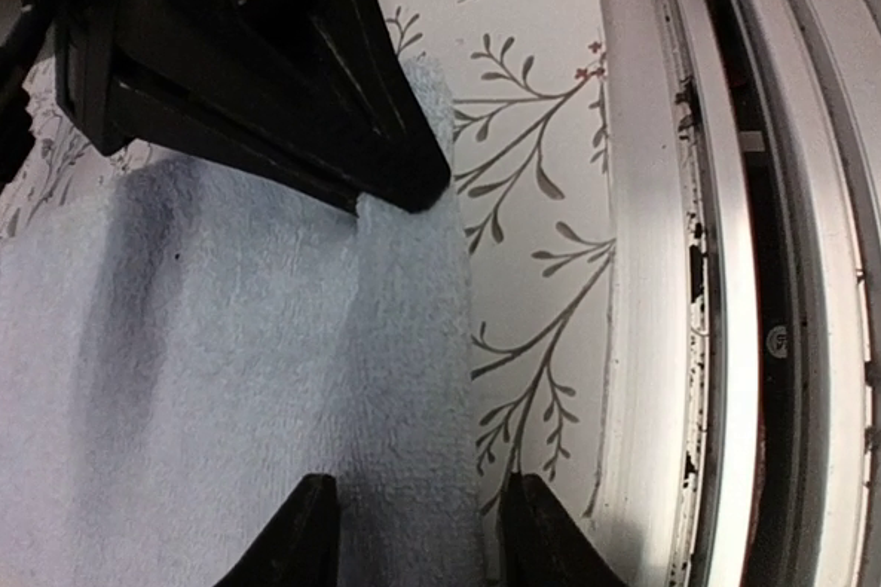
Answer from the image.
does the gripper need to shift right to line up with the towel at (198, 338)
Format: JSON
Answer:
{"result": false}
